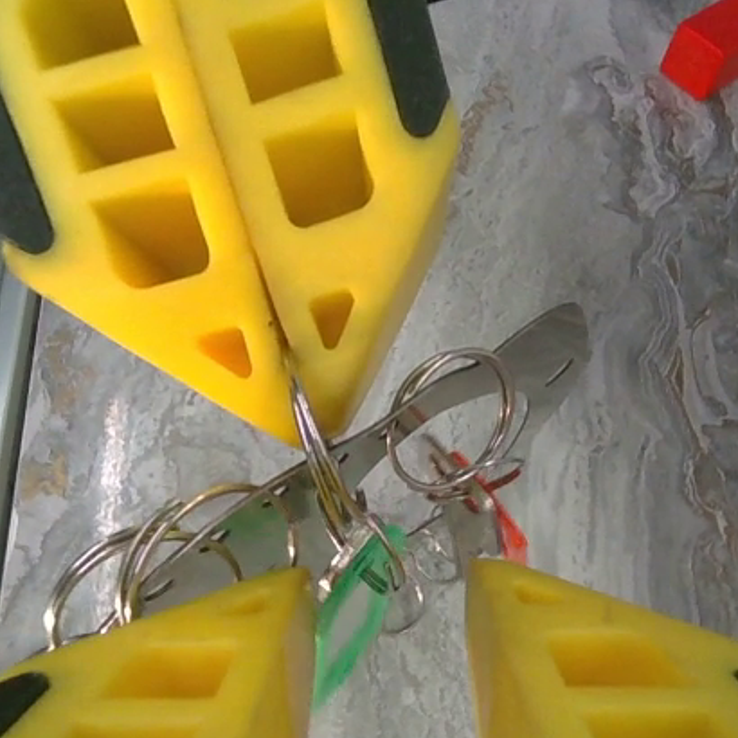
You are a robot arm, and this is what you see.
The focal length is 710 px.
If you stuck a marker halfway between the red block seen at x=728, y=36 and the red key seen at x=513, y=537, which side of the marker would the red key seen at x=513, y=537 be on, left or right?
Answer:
left
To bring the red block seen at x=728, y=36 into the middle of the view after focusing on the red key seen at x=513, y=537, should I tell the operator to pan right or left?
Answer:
right
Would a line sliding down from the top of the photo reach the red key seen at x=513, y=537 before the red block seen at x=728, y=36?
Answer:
no
